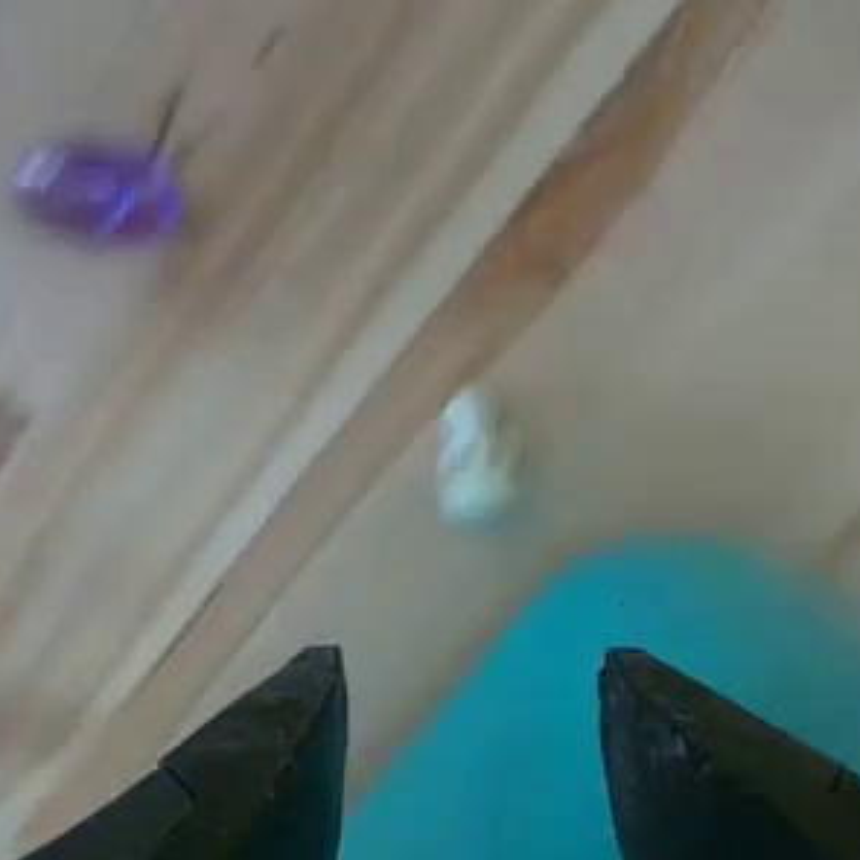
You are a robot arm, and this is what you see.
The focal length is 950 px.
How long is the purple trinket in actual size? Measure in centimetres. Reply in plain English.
I'd say 2.4 cm.

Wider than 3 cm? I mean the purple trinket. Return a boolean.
false

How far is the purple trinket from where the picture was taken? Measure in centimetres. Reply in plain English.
That's 14.1 cm.

